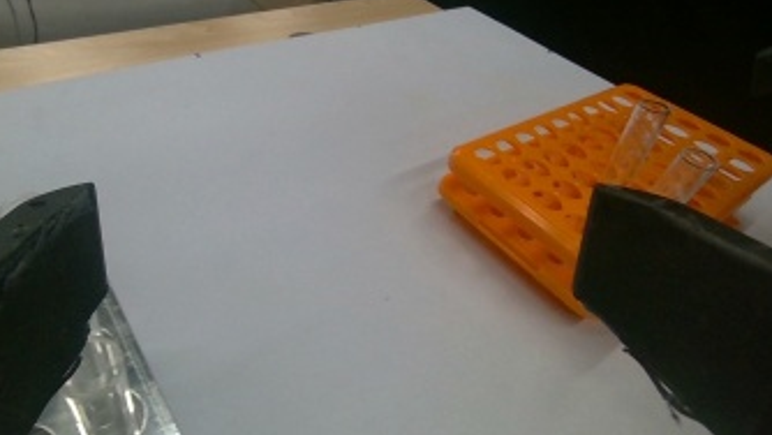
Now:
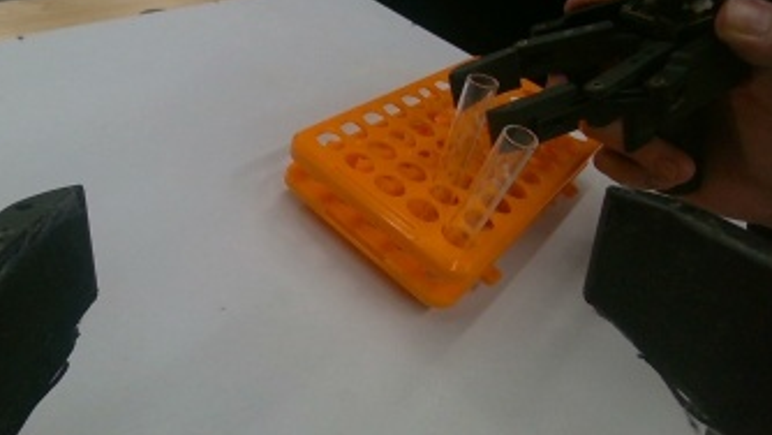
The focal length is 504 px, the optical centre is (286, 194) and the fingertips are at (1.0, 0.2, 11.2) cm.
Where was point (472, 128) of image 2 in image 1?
[639, 150]
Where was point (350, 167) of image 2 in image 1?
[507, 181]
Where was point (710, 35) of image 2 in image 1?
out of view
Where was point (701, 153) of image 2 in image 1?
out of view
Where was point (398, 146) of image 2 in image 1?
[552, 165]
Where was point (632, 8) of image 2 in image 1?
out of view
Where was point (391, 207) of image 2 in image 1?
[549, 219]
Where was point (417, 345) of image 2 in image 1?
[567, 353]
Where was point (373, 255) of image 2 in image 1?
[526, 265]
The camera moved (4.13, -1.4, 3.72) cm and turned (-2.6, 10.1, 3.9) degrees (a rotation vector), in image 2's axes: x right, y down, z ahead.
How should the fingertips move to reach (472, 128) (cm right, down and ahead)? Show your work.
In image 1: (639, 150)
Lens distortion: small
Corrected for the turn = (639, 150) rotated by (2.6, -10.1, -3.9) degrees = (518, 113)
Shift in x = 518 − 472 = 46 px
Pixels from centre = 518 − 286 = 232 px
Depth = (focal length × move right − pixels from centre × move ahead) / shift = (504 × 4.13 − 232 × 3.72) / 46 = (2081.52 − 863.04) / 46 = 1218.48 / 46 = 26.5 cm
Right of the camera = (x − centre x) × depth / focal length = (472 − 286) × 26.5 / 504 = 9.8 cm
Down from the camera = (y − centre y) × depth / focal length = (128 − 194) × 26.5 / 504 = -3.5 cm
Offset = (right, down, depth) − fingertips = (9.8, -3.5, 26.5) − (1.0, 0.2, 11.2) = (8.8, -3.7, 15.3) cm
Between the fingers? no
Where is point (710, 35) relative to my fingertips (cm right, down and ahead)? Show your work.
In image 1: out of view, so can't triangulate
Depth by eye ≈ 22.6 cm
Right of the camera ≈ 19.3 cm
Down from the camera ≈ -7.2 cm
Offset = (right, down, depth) − fingertips = (19.3, -7.2, 22.6) − (1.0, 0.2, 11.2) = (18.3, -7.4, 11.4) cm
Between the fingers? no
